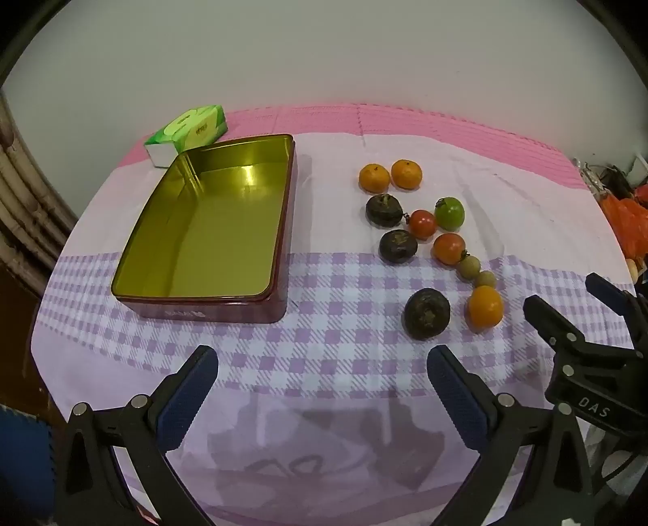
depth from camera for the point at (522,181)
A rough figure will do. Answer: 13in.
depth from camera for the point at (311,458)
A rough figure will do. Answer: 6in.
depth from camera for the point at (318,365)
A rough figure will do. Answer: 8in.
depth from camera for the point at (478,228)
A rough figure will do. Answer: 10in.
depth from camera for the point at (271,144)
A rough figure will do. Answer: 12in.
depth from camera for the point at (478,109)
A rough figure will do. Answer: 15in.
